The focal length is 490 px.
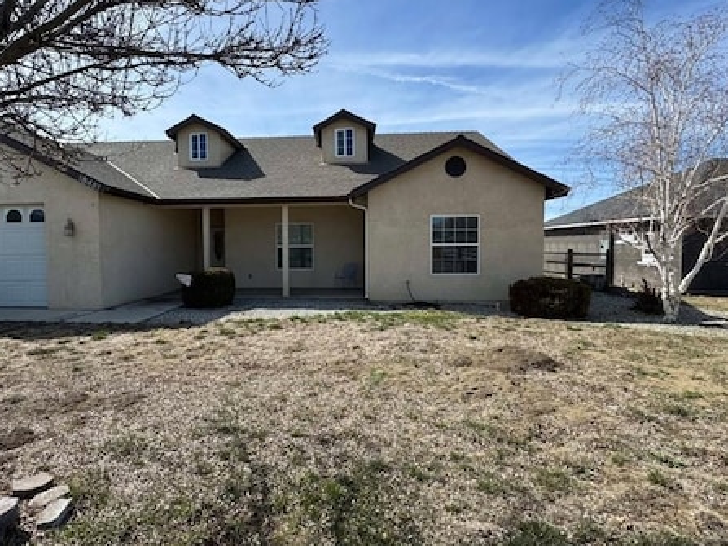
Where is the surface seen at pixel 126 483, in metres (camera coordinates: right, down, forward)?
(-1.66, 1.46, 3.33)

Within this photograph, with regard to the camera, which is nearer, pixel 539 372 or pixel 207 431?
pixel 207 431

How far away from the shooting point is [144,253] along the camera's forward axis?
1348 cm

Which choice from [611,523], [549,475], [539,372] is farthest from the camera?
[539,372]

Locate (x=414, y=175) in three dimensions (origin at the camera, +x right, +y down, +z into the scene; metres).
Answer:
(1.27, -2.56, 12.91)

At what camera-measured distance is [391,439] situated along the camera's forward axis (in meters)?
4.34

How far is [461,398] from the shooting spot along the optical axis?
18.1 feet

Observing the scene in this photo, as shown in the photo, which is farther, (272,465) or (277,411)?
(277,411)

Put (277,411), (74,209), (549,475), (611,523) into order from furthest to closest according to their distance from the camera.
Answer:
(74,209) → (277,411) → (549,475) → (611,523)

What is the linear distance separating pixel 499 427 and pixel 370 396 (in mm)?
1393

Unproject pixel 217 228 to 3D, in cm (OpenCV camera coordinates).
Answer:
(-490, -147, 1594)

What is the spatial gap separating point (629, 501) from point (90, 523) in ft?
11.4

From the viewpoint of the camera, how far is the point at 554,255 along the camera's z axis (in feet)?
71.1

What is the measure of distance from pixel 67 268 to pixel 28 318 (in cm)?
162

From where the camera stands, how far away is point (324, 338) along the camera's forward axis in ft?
27.9

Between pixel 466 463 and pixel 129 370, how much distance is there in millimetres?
4463

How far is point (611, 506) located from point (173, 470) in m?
3.03

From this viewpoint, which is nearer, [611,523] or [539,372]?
[611,523]

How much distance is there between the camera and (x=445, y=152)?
12750mm

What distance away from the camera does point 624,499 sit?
3.55 metres

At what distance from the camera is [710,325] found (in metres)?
11.2

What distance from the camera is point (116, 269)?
11.9m

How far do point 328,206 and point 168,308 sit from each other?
19.0 ft
